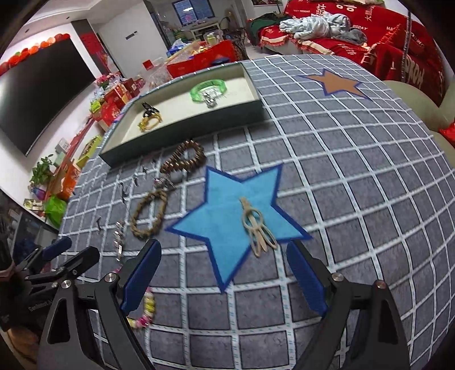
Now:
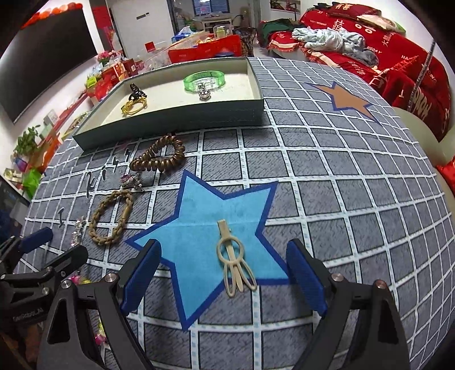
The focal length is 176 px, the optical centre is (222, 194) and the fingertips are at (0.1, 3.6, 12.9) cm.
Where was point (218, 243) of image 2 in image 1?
[242, 215]
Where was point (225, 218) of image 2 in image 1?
[245, 195]
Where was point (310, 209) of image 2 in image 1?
[312, 180]
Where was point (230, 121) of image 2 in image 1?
[237, 121]
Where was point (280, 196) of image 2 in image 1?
[286, 173]
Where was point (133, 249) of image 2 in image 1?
[173, 234]
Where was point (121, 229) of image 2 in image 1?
[160, 220]
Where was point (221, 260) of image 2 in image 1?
[246, 227]
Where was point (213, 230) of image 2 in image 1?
[237, 207]
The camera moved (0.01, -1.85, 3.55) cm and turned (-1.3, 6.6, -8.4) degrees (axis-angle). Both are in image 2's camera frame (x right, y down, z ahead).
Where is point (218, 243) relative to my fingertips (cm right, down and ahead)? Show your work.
Same point in image 1: (242, 215)
Lens distortion: small
With the camera's turn undone = (242, 215) rotated by (1.3, -6.6, 8.4) degrees = (219, 212)
Parallax in y = 212 - 243 = -31 px
Pixels from centre = 212 - 194 = 18 px
Depth = (focal length · move down - pixels from centre · move ahead) / parallax = (176 · (-1.85) - 18 · 3.55) / (-31) = (-325.6 - 63.9) / (-31) = -389.5 / (-31) = 12.6 cm
Right of the camera = (x - centre x) · depth / focal length = (218 - 222) · 12.6 / 176 = -0.3 cm
Down from the camera = (y - centre y) · depth / focal length = (243 - 194) · 12.6 / 176 = 3.5 cm
From the fingertips = (right, down, depth) - fingertips = (-0.3, 3.5, 12.6) - (0.1, 3.6, 12.9) = (-0.4, -0.1, -0.3) cm
Would closing now pinch that exact spot? yes
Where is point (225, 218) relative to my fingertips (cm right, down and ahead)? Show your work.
Same point in image 1: (245, 195)
Lens distortion: small
With the camera's turn undone = (245, 195) rotated by (1.3, -6.6, 8.4) degrees = (225, 193)
Parallax in y = 193 - 218 = -25 px
Pixels from centre = 193 - 194 = -1 px
Depth = (focal length · move down - pixels from centre · move ahead) / parallax = (176 · (-1.85) - (-1) · 3.55) / (-25) = (-325.6 - (-3.55)) / (-25) = -322.05 / (-25) = 12.9 cm
Right of the camera = (x - centre x) · depth / focal length = (225 - 222) · 12.9 / 176 = 0.2 cm
Down from the camera = (y - centre y) · depth / focal length = (218 - 194) · 12.9 / 176 = 1.8 cm
From the fingertips = (right, down, depth) - fingertips = (0.2, 1.8, 12.9) - (0.1, 3.6, 12.9) = (0.1, -1.8, 0.0) cm
Would closing now pinch that exact spot? no
